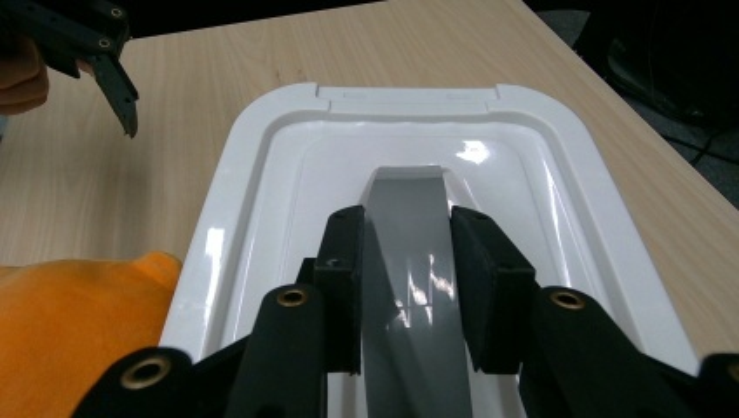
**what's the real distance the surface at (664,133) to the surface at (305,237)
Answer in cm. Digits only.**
165.7

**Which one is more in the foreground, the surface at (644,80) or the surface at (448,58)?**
surface at (448,58)

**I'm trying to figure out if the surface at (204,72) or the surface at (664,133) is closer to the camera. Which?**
surface at (204,72)

